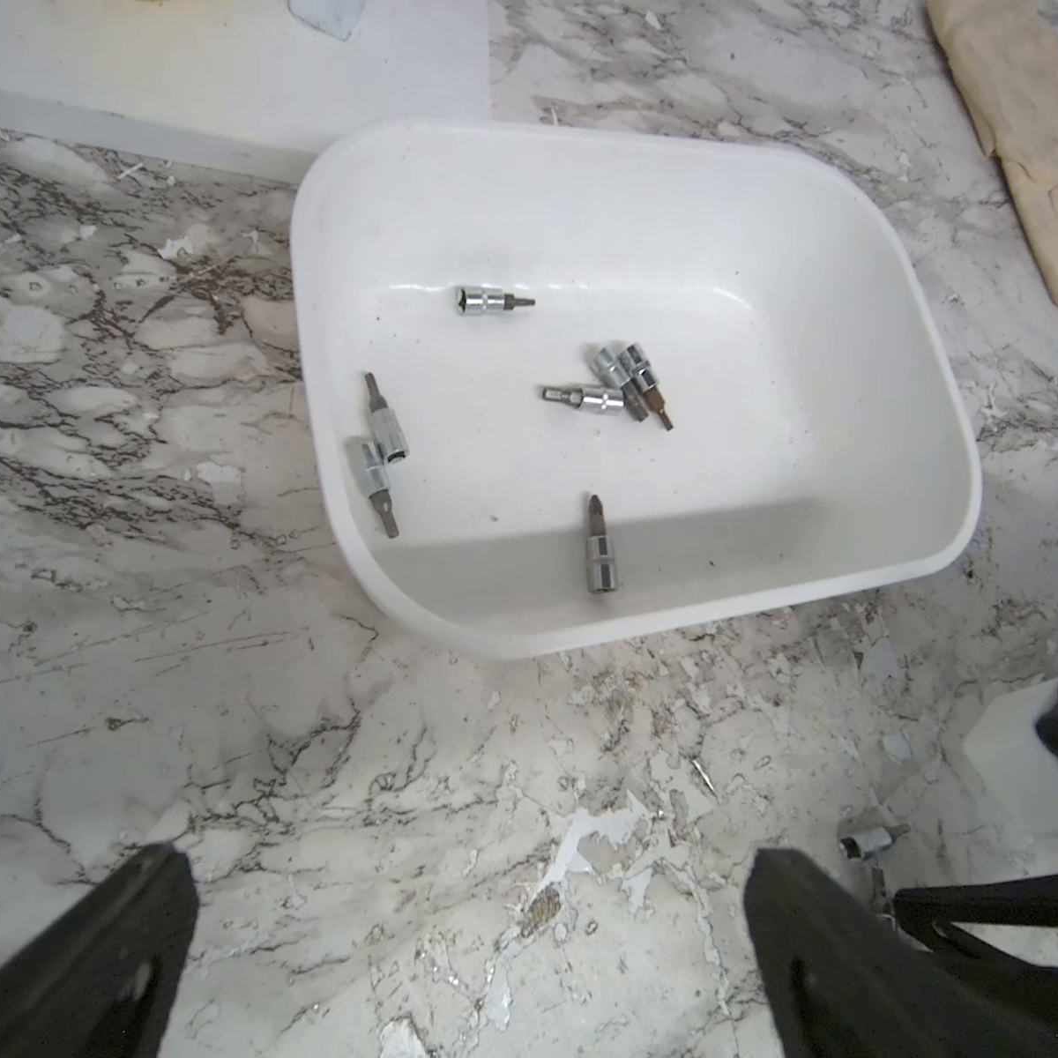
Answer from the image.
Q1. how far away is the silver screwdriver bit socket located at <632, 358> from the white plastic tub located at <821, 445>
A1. About 0.103 m.

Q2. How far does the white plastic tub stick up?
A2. About 0.064 m.

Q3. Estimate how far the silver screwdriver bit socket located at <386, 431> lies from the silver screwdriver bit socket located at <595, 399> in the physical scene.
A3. About 0.093 m.

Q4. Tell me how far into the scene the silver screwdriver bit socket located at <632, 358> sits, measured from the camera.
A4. About 0.256 m.

